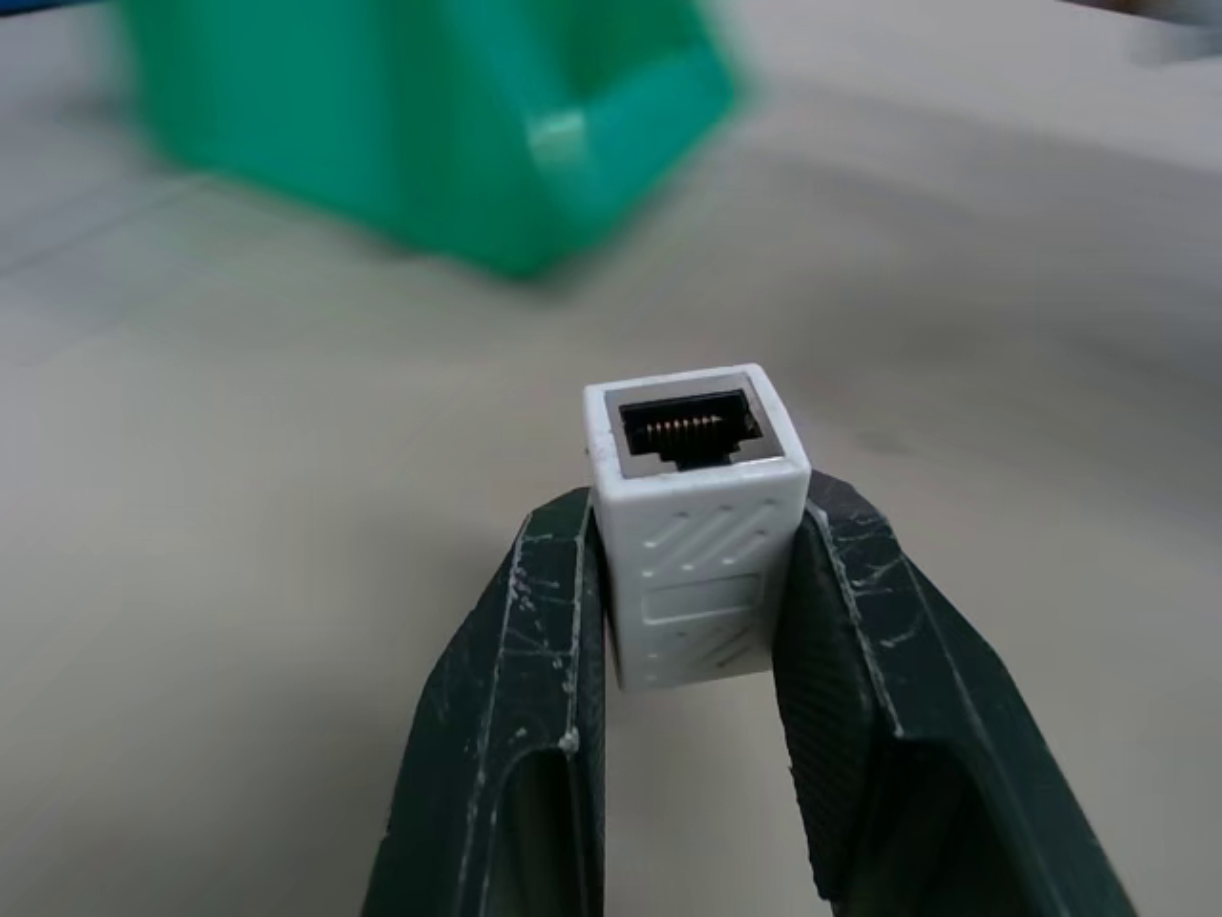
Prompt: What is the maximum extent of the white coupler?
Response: 3.6 centimeters

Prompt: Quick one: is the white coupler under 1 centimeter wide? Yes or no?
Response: no

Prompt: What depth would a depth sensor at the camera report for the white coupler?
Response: 7.6 centimeters

